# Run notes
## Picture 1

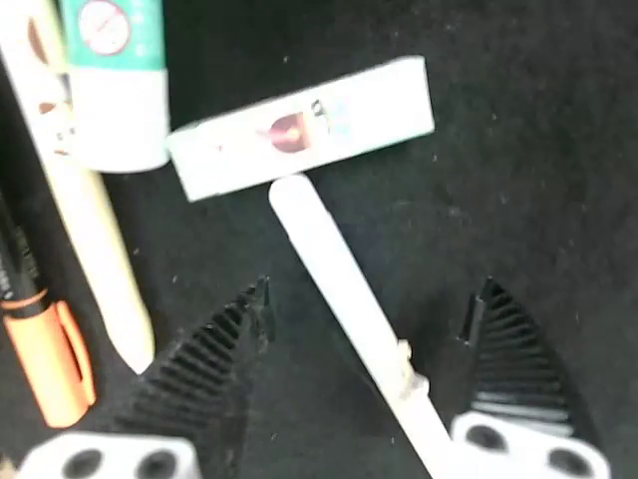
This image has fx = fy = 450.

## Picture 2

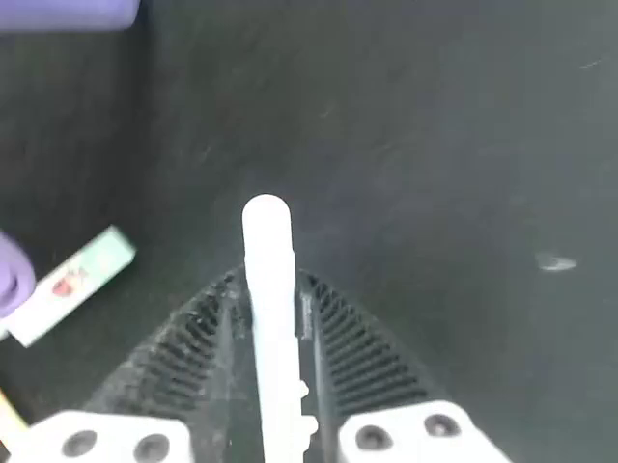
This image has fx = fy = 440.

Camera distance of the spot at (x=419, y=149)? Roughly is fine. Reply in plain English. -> Roughly 26 cm from the viewpoint.
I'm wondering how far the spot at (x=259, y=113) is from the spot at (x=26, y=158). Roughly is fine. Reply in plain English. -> It's about 11 cm.
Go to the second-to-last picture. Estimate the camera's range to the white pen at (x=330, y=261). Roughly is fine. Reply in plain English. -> Close to 13 cm.
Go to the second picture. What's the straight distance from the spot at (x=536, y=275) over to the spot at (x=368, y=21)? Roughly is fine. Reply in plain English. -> ~19 cm
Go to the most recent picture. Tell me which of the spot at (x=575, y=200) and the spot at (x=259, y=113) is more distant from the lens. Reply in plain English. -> It's the spot at (x=575, y=200).
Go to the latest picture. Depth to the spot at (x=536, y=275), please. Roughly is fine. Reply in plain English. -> That's 29 cm.
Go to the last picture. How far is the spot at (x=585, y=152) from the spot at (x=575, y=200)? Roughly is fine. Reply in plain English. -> 3 cm or so.
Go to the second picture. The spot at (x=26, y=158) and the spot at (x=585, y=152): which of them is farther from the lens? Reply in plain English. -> The spot at (x=585, y=152) is the farther one.
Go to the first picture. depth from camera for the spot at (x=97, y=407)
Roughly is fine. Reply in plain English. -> About 15 cm.
